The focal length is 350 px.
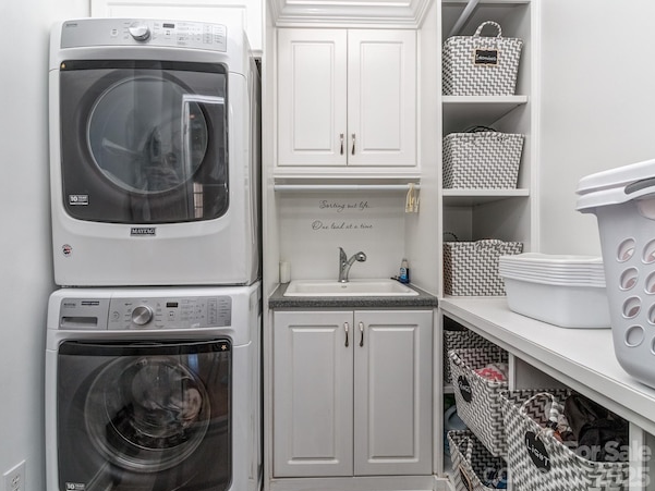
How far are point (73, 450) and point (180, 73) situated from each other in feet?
4.79

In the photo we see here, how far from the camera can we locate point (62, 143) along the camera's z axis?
4.31ft

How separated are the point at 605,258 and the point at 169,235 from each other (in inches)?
52.9

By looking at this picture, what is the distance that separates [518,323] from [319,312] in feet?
2.74

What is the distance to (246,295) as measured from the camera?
4.46 feet

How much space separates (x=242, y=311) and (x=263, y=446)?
2.79 ft

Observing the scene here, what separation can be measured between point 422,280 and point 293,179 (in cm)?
94

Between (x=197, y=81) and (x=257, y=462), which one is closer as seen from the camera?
(x=197, y=81)

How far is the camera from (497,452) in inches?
45.7

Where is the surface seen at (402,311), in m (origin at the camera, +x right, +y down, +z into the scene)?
(0.36, 0.32, 1.67)

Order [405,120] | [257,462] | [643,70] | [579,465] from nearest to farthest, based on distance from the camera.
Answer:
[579,465], [643,70], [257,462], [405,120]

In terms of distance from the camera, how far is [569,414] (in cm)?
98

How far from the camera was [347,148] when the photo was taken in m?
2.00

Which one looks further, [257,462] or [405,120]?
[405,120]

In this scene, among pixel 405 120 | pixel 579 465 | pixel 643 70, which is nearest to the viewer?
pixel 579 465

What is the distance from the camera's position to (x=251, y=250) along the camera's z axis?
1.49 m

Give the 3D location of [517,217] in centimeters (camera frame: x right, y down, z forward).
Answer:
(100, -15, 184)

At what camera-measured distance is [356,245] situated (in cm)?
236

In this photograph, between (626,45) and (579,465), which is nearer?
(579,465)

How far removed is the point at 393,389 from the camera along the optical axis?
168cm

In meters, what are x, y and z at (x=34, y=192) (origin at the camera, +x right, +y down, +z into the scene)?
(-1.11, -0.20, 1.32)

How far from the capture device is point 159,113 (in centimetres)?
134

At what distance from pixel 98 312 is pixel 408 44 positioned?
203 cm
